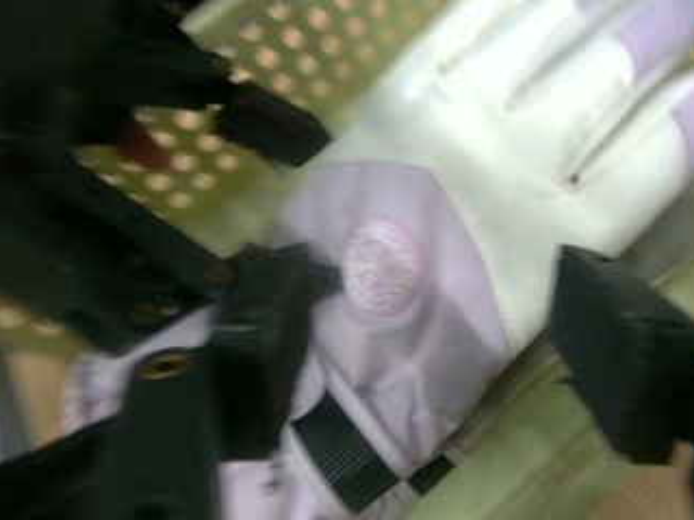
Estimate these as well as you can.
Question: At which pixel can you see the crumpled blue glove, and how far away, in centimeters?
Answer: I can't see the crumpled blue glove here.

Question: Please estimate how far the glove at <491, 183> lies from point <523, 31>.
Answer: Going straight from the glove at <491, 183> to point <523, 31> covers 5 cm.

